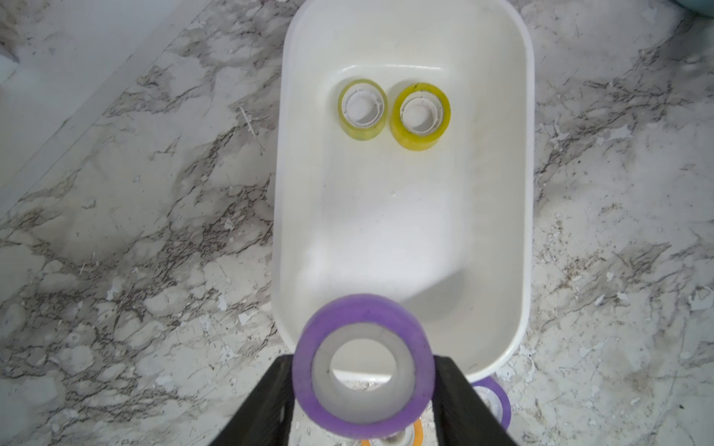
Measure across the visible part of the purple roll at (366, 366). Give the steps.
Physical size ≈ 4.7 cm
Endpoints: (292, 366), (434, 366)
Size in pixels = 434 - 292 = 142 px
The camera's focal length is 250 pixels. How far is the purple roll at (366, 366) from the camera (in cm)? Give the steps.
Depth = focal length * physical size / size in pixels = 250 * 4.7 / 142 = 8.3 cm
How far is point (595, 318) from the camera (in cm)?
21.9
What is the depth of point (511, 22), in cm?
15.2
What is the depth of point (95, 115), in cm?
22.2
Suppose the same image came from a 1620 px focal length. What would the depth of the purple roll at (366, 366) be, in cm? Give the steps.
Depth = focal length * physical size / size in pixels = 1620 * 4.7 / 142 = 53.6 cm
